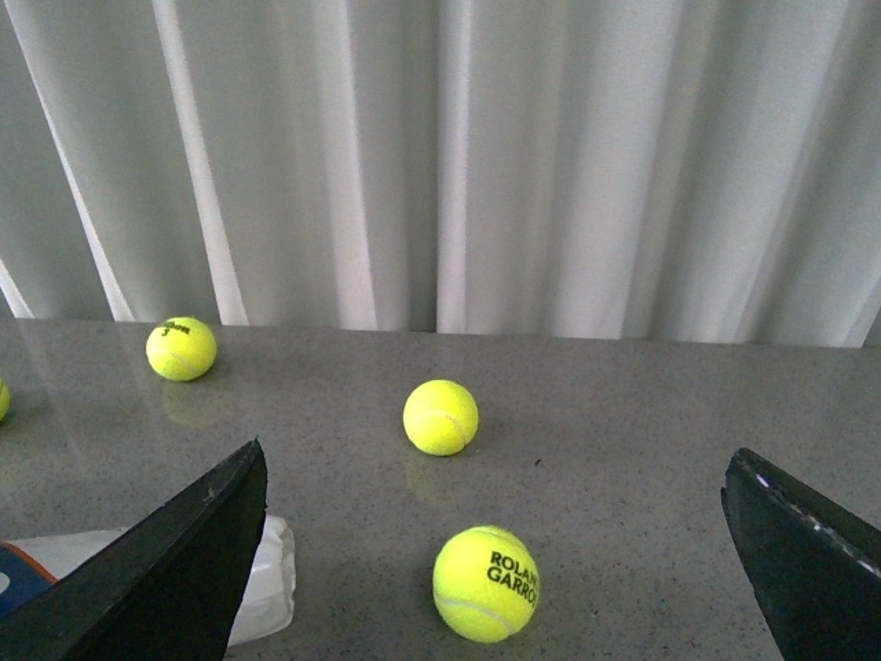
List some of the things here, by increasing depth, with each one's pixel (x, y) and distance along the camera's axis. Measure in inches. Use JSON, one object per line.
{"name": "yellow tennis ball", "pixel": [486, 581], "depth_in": 13.0}
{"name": "yellow tennis ball", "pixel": [441, 417], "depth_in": 18.7}
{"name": "yellow tennis ball", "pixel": [181, 349], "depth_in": 22.8}
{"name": "white curtain", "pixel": [664, 170], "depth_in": 24.0}

